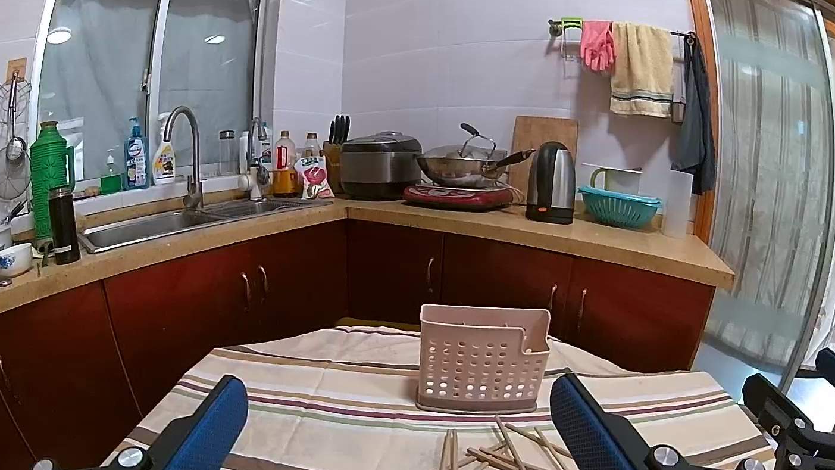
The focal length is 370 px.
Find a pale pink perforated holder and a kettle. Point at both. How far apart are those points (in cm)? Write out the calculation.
Pale pink perforated holder: at (481, 358), depth ~ 47.4 cm
Kettle: at (550, 196), depth ~ 94.7 cm
Difference in the image plane ~ 45.2 cm
Depth difference = 94.7 - 47.4 = 47.3 cm
Distance = sqrt(difference in the image plane**2 + depth difference**2) = sqrt(45.2**2 + 47.3**2) = 65.4 cm
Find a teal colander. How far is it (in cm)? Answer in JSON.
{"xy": [619, 209], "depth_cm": 95.3}
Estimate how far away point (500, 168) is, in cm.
111.8
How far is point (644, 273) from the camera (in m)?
0.71
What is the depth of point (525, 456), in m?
0.42
